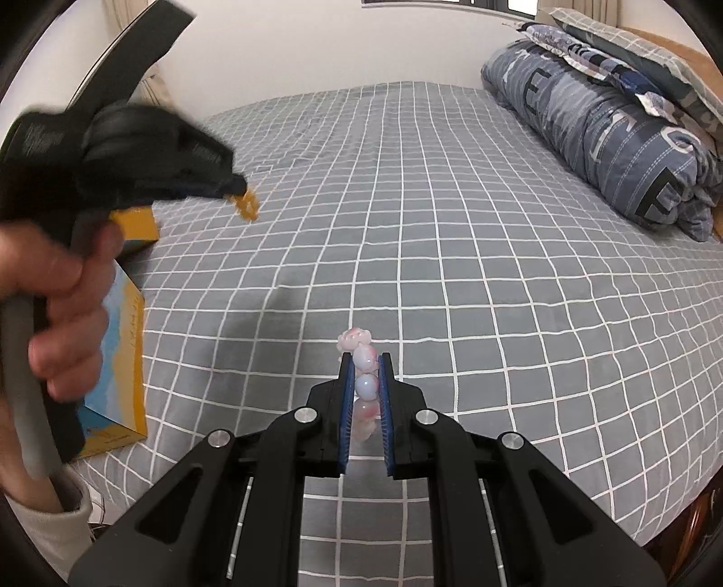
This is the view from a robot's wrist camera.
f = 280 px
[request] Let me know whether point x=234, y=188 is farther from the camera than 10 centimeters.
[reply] yep
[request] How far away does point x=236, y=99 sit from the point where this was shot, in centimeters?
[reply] about 91.9 centimeters
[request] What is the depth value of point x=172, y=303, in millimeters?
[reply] about 317 millimeters
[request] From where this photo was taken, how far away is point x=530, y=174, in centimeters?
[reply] about 48.9 centimeters
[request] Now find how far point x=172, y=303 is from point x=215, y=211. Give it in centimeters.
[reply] about 24.1 centimeters
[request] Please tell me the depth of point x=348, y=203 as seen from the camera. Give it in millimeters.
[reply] about 435 millimeters
